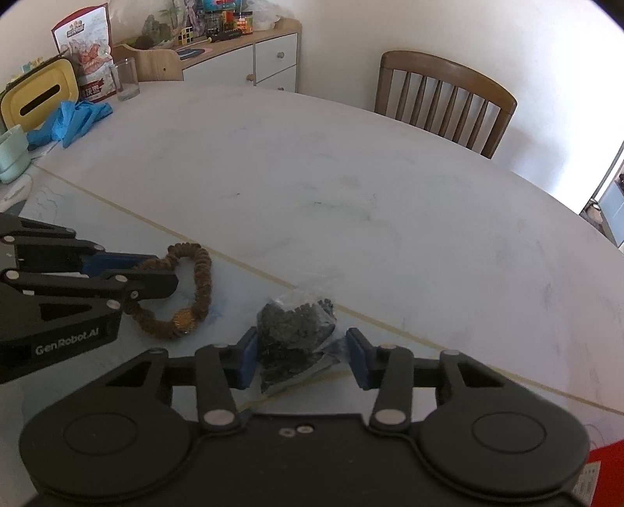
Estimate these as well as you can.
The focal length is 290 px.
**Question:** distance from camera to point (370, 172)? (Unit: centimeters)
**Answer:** Depth: 28 centimeters.

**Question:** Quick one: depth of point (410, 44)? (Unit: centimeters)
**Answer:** Point (410, 44) sits about 70 centimeters away.

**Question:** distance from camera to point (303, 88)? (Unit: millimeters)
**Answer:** Depth: 986 millimeters.

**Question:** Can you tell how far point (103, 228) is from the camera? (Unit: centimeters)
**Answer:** Roughly 22 centimeters.

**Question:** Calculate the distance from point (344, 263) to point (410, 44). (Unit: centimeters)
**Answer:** I get 93 centimeters.

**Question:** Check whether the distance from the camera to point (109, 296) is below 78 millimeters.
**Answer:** no

